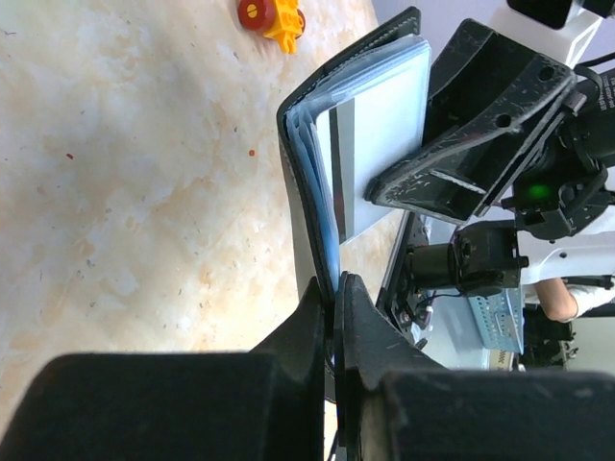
<question>The point at (537, 159) and the point at (572, 272): which is further from the camera? Tell me briefly.</question>
<answer>The point at (572, 272) is the more distant one.</answer>
<question>The point at (593, 110) and the point at (104, 239): which is further from the camera? Tell me briefly.</question>
<answer>The point at (593, 110) is the more distant one.</answer>
<question>The point at (65, 337) and the point at (555, 298): which is further from the camera? Tell me briefly.</question>
<answer>The point at (555, 298) is the more distant one.</answer>
<question>The point at (445, 181): more than 0.1m from the lens or not? Yes or no?</question>
<answer>Yes.</answer>
